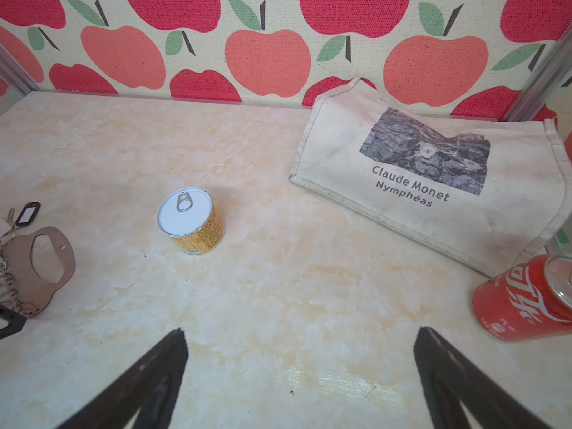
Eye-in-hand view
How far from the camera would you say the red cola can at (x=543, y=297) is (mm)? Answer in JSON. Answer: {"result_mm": 204}
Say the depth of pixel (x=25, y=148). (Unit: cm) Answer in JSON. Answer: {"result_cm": 53}
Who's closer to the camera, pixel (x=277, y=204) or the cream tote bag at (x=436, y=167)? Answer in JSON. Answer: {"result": "cream tote bag at (x=436, y=167)"}
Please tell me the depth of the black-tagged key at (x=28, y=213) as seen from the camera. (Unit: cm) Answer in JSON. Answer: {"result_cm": 44}
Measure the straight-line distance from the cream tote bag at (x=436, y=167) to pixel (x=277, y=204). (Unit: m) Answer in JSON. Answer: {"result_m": 0.24}
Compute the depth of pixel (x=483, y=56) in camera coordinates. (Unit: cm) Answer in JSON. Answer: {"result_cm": 42}
